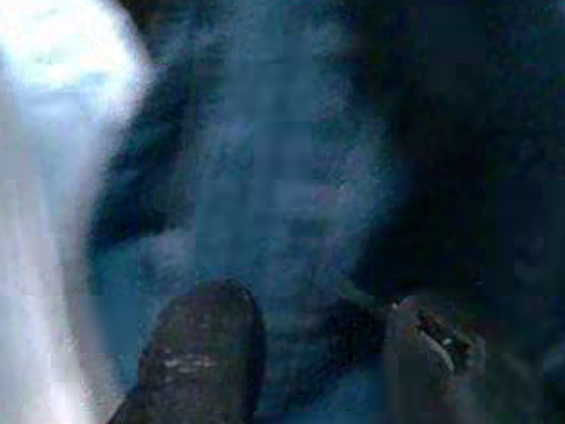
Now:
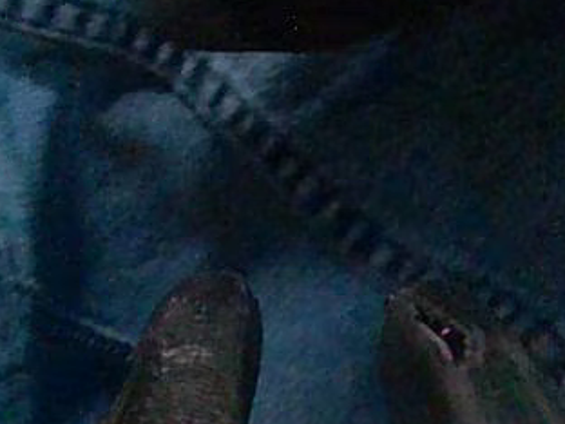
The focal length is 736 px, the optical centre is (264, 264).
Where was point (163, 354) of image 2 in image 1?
on the gripper
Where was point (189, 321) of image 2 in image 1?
on the gripper
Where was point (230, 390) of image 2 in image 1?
on the gripper
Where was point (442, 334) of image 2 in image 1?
on the gripper
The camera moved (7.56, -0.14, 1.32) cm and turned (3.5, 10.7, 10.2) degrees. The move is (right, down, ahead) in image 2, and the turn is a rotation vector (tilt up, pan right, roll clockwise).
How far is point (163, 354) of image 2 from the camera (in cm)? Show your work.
Match in image 1: it moves with the camera, so can't triangulate
Estimated depth ≈ 7.3 cm
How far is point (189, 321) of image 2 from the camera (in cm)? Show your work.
Match in image 1: it moves with the camera, so can't triangulate
Estimated depth ≈ 7.7 cm
